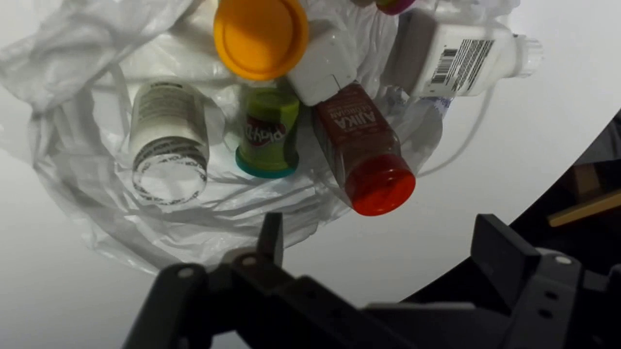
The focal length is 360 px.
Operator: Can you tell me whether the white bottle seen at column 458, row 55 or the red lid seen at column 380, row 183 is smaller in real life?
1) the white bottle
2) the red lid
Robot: 2
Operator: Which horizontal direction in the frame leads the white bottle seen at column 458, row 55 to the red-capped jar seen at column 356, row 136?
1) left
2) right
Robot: 1
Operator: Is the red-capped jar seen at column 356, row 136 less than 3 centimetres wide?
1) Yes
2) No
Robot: 2
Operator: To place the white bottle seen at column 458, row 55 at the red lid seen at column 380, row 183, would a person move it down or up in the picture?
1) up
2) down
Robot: 2
